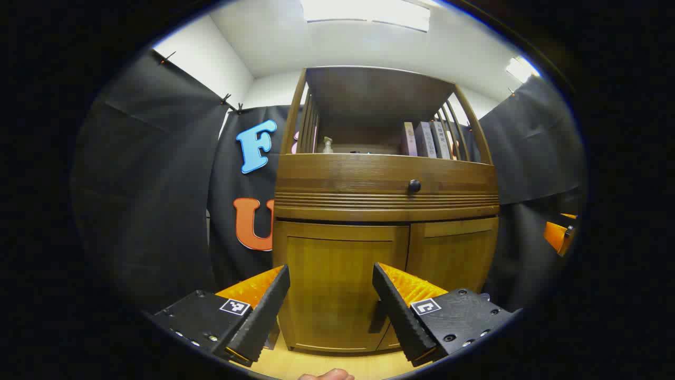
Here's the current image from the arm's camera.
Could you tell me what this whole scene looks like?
A wooden cabinet with an open shelf on top, a drawer and lower doors stands in front of dark hanging sheets. Large decorative letters hang to its left, and a gripper's two black and orange jaws reach in from below. The wide, rounded view shows a white ceiling with bright lights overhead.
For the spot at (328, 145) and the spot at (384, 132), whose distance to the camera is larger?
Looks like the spot at (384, 132).
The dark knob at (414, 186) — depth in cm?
Somewhere near 29.3 cm.
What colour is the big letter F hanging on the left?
The letter F is light blue.
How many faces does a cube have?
Six faces.
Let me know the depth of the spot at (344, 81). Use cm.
The camera is 49.6 cm from the spot at (344, 81).
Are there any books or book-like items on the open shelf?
Yes, a few stand upright there.
